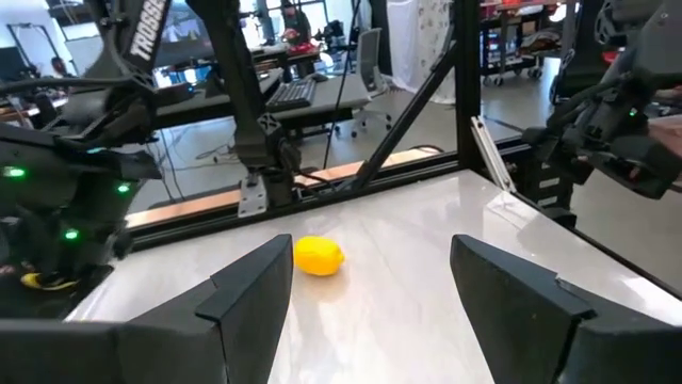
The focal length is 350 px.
how far sideways is the toy lemon from the tool tip
Give it in metres.
=> 0.044m to the left
What's the along-axis gap between the gripper tips and the toy lemon (metres)?
=> Approx. 0.288m
